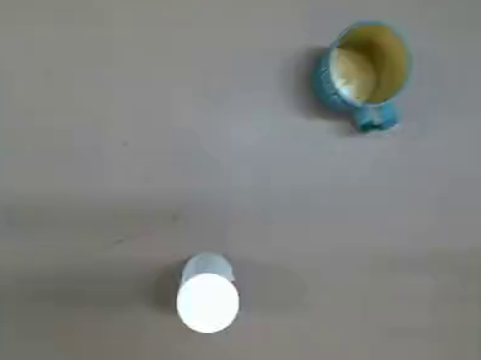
1. How far is the white lid at (x=208, y=297) from me, looking through this camera, in centimeters?
42.8
2. Looking at the picture, what's the actual width of the white lid at (x=208, y=297), in centimeters?
5.4
